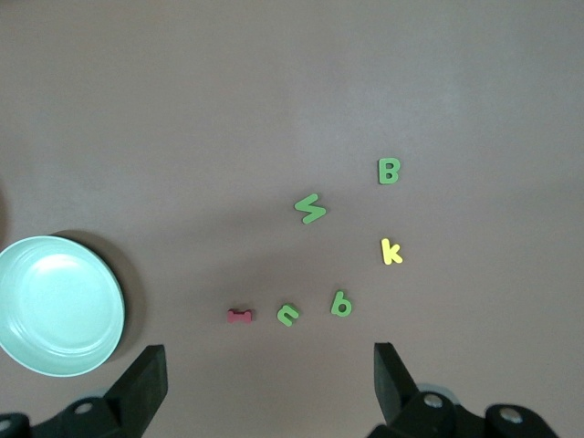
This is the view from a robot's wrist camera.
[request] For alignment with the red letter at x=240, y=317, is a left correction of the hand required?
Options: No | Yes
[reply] Yes
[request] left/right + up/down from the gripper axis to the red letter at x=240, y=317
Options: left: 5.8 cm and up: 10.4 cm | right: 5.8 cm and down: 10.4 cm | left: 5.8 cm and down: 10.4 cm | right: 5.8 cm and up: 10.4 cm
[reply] left: 5.8 cm and down: 10.4 cm
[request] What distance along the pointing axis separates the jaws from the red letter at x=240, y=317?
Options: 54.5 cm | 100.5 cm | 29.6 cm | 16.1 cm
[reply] 29.6 cm
